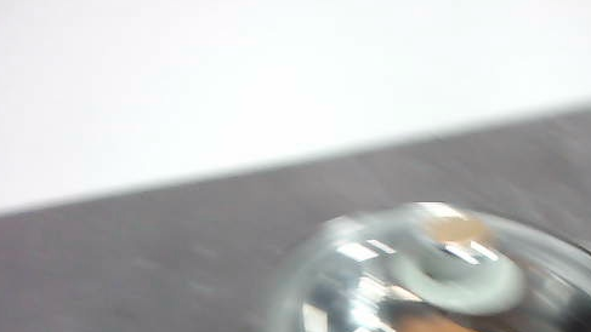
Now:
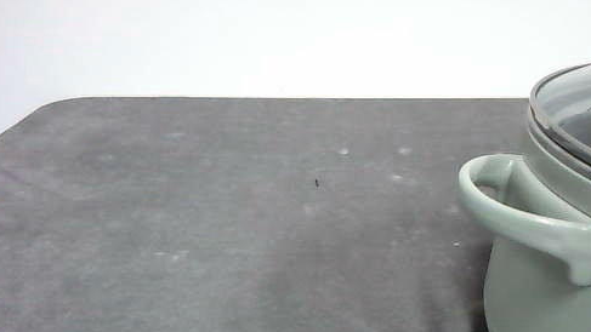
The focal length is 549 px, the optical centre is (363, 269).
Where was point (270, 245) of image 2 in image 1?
out of view
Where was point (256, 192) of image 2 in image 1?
out of view
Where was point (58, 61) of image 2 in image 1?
out of view
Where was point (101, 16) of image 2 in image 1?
out of view
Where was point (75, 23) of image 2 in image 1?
out of view
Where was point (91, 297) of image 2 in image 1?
out of view
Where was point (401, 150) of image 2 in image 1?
[198, 250]
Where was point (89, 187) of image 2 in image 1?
out of view
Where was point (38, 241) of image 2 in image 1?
out of view
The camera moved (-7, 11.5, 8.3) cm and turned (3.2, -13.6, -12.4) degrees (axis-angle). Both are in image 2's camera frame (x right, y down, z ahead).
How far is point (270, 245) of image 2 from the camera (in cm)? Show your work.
Match in image 1: out of view, so can't triangulate
Estimated depth: about 40.9 cm
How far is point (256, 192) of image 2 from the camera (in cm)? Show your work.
Match in image 1: out of view, so can't triangulate
Estimated depth: about 48.5 cm
